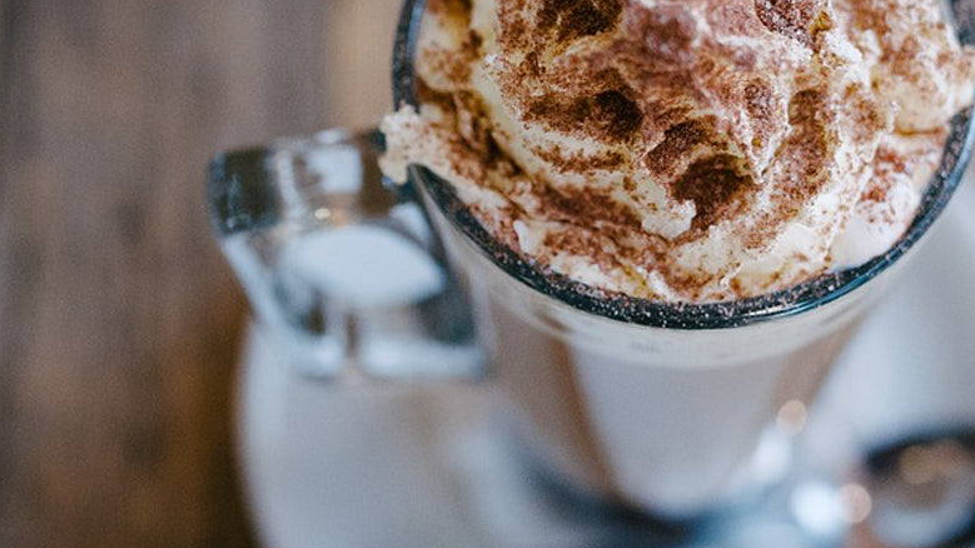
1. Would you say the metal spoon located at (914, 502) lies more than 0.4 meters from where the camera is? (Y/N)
N
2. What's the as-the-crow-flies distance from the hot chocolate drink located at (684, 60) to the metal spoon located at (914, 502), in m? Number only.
0.133
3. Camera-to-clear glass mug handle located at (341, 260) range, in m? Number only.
0.293
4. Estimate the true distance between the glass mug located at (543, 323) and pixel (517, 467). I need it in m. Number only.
0.088
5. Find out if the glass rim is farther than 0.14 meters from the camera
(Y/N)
Y
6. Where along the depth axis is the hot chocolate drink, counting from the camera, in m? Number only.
0.242
